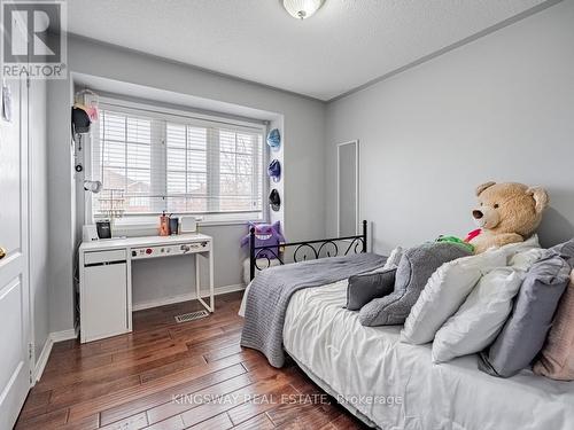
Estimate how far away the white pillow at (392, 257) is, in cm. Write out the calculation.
Edges: (399, 246), (388, 269)
True size: about 17.0 cm
Size in the image = sqrt((399 - 388)^2 + (269 - 246)^2) = 25 px
Focal length: about 280 px
Depth = focal length * true size / size in the image = 280 * 17.0 / 25 = 190.4 cm
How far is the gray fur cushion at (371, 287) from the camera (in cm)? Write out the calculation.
Edges: (346, 295), (394, 285)
True size: about 27.9 cm
Size in the image = sqrt((394 - 346)^2 + (295 - 285)^2) = 49 px
Depth = focal length * true size / size in the image = 280 * 27.9 / 49 = 159.4 cm
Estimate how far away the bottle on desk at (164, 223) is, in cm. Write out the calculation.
Edges: (164, 211), (164, 236)
True size: about 27.8 cm
Size in the image = 236 - 211 = 25 px
Depth = focal length * true size / size in the image = 280 * 27.8 / 25 = 311.4 cm
